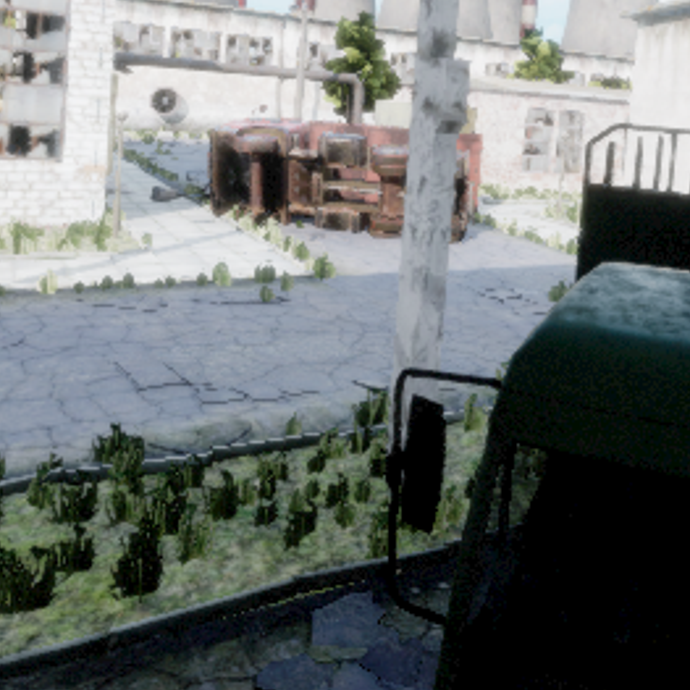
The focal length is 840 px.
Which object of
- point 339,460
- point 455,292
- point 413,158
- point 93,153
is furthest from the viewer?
point 93,153

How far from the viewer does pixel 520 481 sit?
10.4 metres

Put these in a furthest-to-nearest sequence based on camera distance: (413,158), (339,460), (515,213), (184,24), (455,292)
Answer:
1. (184,24)
2. (515,213)
3. (455,292)
4. (339,460)
5. (413,158)

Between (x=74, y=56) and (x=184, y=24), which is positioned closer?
(x=74, y=56)

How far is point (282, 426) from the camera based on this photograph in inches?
469

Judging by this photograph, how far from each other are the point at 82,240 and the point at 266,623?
17567 mm

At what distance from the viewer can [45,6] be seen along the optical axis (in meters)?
39.0

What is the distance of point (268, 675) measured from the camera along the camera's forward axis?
7241mm

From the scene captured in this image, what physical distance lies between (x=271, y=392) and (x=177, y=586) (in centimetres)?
475

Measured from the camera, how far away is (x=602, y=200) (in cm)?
485

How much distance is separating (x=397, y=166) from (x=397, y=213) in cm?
171

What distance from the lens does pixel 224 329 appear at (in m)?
16.1

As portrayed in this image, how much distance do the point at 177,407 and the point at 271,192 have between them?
51.5ft

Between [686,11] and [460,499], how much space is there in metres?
23.0

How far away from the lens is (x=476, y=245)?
83.8 ft

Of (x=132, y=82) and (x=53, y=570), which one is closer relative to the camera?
(x=53, y=570)

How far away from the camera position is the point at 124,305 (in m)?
17.5

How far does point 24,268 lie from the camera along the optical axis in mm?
20047

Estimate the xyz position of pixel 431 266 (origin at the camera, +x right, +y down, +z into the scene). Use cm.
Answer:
(98, -90, 941)

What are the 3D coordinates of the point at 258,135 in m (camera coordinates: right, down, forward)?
(-2.68, -6.71, 26.79)

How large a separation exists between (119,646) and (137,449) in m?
3.01

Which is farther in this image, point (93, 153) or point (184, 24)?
point (184, 24)

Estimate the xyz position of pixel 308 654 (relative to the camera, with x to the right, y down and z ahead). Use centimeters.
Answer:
(-19, 233, 755)
